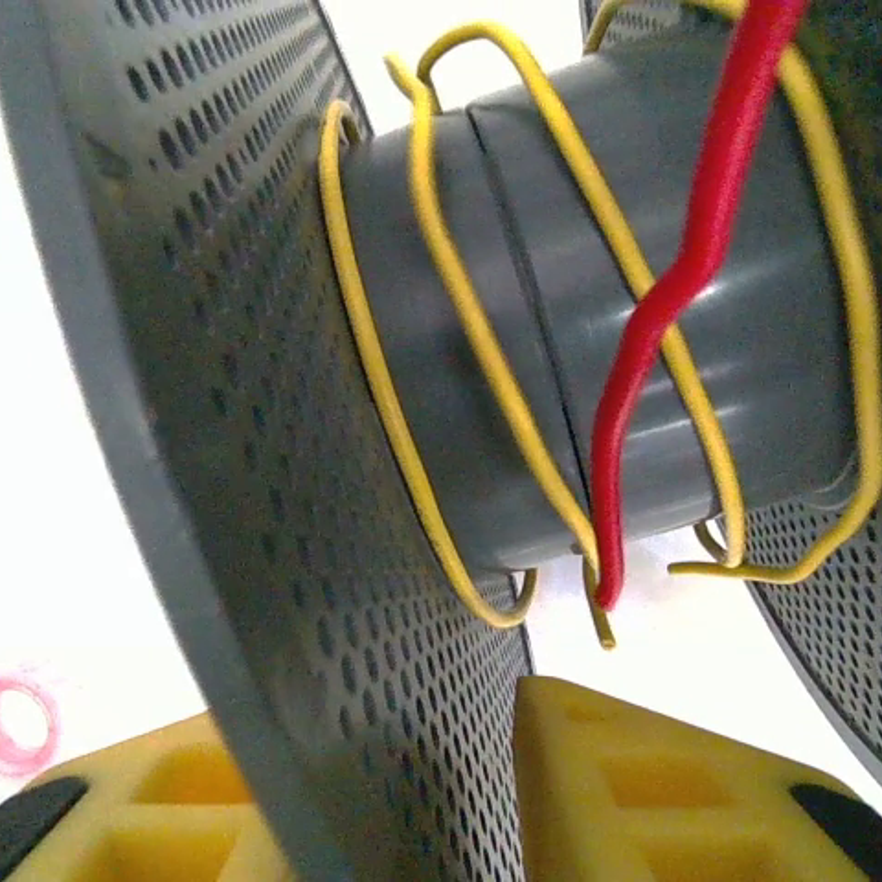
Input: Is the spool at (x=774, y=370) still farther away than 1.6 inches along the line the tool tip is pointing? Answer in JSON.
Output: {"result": false}
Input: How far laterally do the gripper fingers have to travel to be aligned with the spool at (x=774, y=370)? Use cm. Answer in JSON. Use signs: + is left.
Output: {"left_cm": -4.5}
